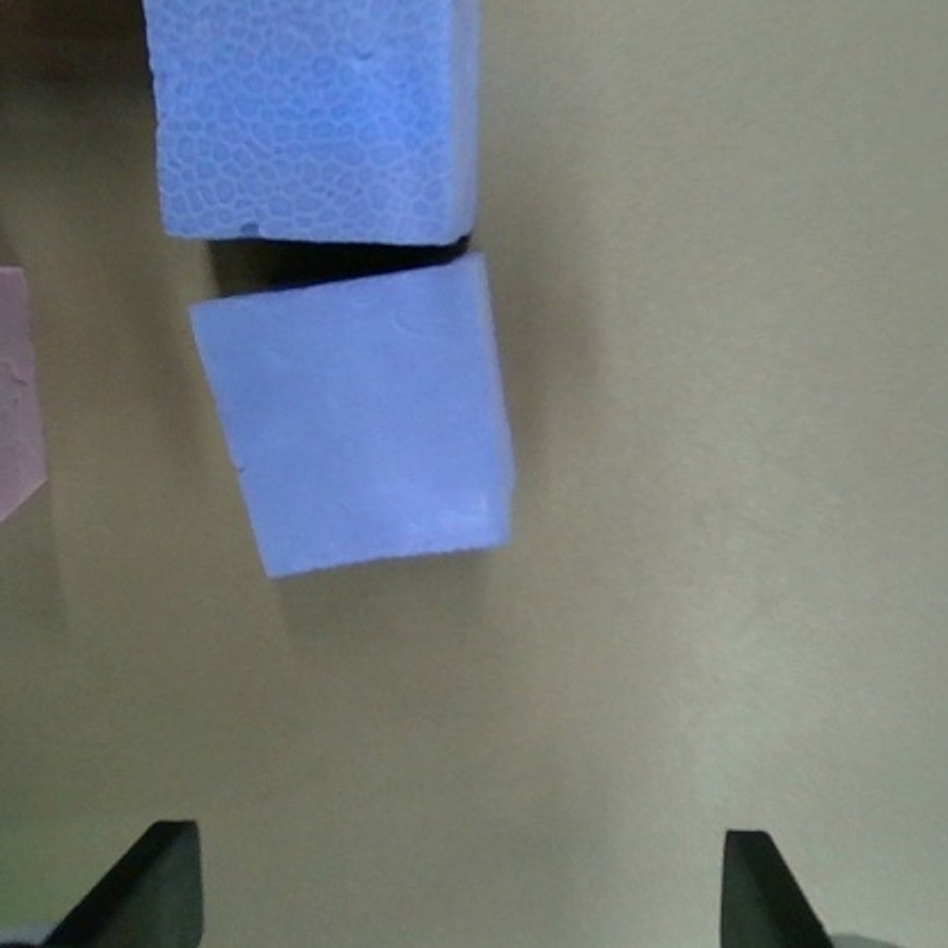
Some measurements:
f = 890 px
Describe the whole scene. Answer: Two bluish-purple foam-like blocks sit close together on a plain tan surface, with part of a pink block at the left edge. The upper block is cut off by the top of the photo, and two dark gripper fingers show at the bottom.
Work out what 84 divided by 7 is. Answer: It's 12.
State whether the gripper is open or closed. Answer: The gripper is open.
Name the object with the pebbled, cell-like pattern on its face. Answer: It is a bluish block that looks like foam.
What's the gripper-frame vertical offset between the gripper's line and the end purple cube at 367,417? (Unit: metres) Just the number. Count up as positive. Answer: 0.085
